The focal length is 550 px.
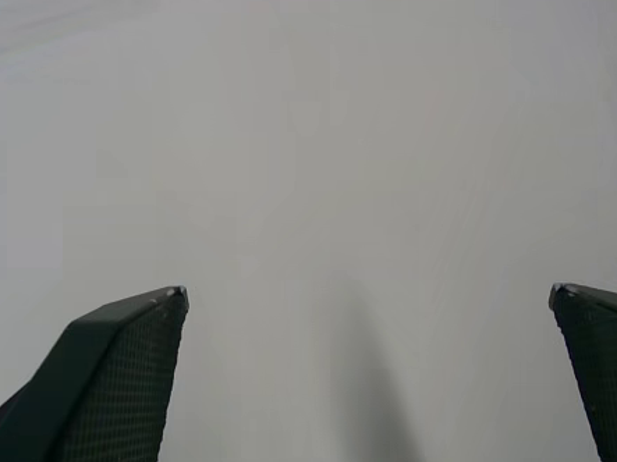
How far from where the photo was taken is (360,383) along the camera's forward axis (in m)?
0.173

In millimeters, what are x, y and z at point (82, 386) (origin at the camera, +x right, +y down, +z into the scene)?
(-26, 18, 62)

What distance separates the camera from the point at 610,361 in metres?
0.079

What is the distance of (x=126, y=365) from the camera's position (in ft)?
0.237

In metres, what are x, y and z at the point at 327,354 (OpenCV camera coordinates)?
(0.006, 0.041, 0.181)

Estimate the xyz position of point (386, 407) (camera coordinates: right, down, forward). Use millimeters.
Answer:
(24, 55, 167)

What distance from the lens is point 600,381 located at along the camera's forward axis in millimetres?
82

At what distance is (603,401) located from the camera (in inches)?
3.21

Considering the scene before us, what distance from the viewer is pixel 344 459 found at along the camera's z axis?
0.525ft

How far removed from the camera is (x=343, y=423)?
0.167 meters

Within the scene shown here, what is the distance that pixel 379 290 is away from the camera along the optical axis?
0.190m

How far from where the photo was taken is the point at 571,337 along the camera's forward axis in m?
0.093

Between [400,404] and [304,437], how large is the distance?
0.032 metres
